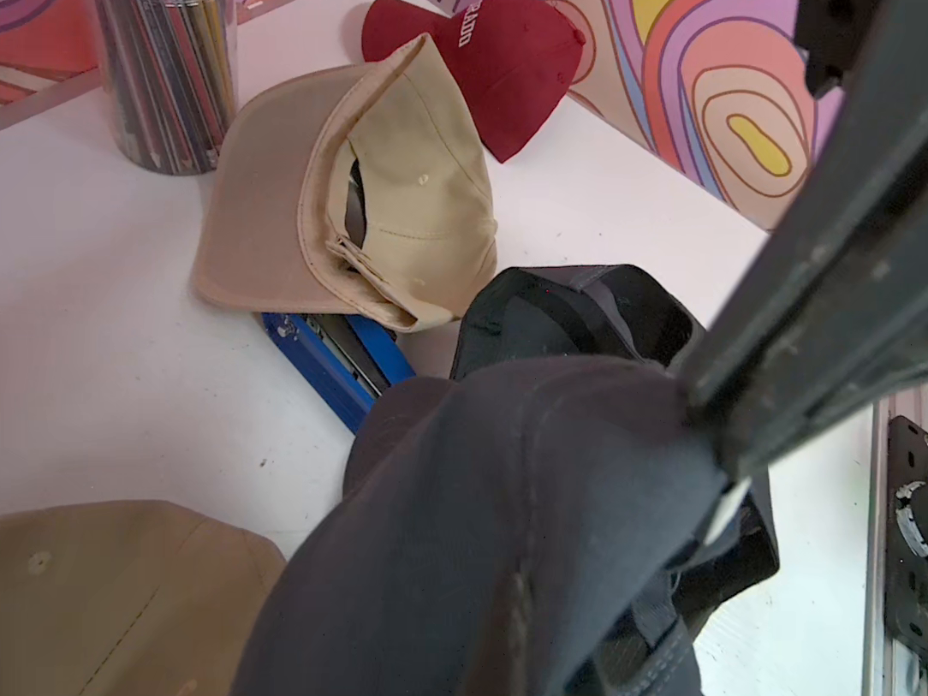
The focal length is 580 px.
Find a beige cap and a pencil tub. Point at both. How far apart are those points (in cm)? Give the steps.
Beige cap: pixel (381, 114), depth: about 41.9 cm
Pencil tub: pixel (164, 21), depth: about 34.8 cm
Difference in the image plane: about 11.9 cm
Depth difference = 41.9 - 34.8 = 7.1 cm
Straight-line distance = sqrt(difference in the image plane^2 + depth difference^2) = sqrt(11.9^2 + 7.1^2) = 13.9 cm
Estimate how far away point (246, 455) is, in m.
0.342
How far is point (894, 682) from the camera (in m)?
0.395
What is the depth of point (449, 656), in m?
0.088
